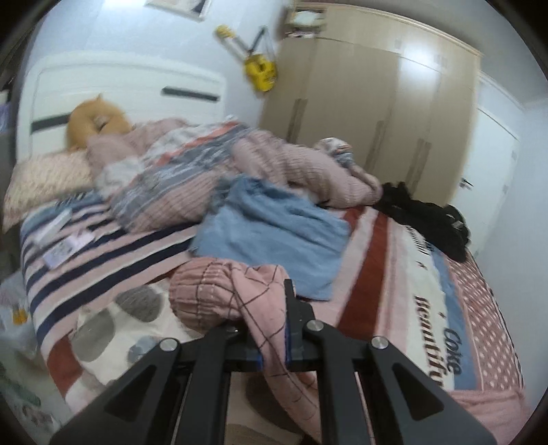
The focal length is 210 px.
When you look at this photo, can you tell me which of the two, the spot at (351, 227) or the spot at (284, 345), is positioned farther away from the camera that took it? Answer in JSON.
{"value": "spot at (351, 227)"}
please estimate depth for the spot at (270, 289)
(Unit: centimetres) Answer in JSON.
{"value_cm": 9.7}
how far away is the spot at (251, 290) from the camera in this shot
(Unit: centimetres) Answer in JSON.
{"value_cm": 9.1}
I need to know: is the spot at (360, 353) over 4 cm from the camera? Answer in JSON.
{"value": true}
